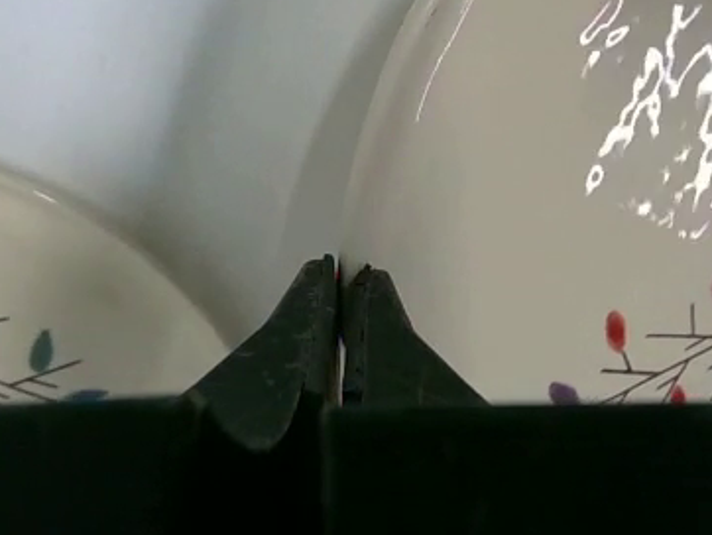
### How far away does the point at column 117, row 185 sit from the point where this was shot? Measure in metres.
0.205 meters.

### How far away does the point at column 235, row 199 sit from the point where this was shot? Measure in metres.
0.210 meters.

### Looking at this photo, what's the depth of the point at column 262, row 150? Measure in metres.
0.205 meters.

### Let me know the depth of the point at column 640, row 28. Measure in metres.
0.184 meters.

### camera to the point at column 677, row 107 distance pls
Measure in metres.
0.195 meters.

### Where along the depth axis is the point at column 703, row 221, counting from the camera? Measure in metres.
0.210 meters.

